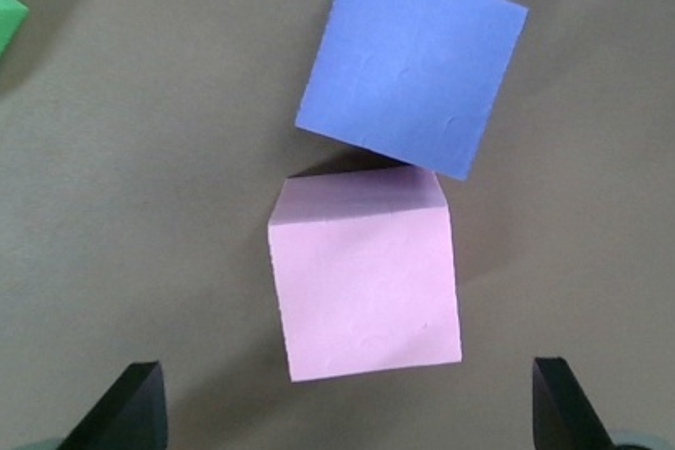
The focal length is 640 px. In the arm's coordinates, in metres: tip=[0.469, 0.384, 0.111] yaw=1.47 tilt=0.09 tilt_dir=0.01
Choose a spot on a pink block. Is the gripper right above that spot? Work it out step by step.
Pink block: pixel (359, 240)
Spot straight below the gripper: (355, 288)
Gap right in the picture ≈ 0.001 m
Gap up in the picture ≈ 0.017 m
Picture right, in the arm's axes = (cos(yaw), sin(yaw)) = (cos(1.47), sin(1.47)) = (0.101, 0.995)
Picture up, in the arm's axes = (-sin(yaw), cos(yaw)) = (-0.995, 0.101)
Move = gap right × picture right + gap up × picture up = 0.001 × (0.101, 0.995) + 0.017 × (-0.995, 0.101) = (-0.017, 0.003) m
Goal = tip + move = (0.469, 0.384) + (-0.017, 0.003) = (0.452, 0.387) m
Length of the move = √((-0.017)² + 0.003²) = 0.017 m
Lined up (within 0.02 m)? 0.017 < 0.02, so yes
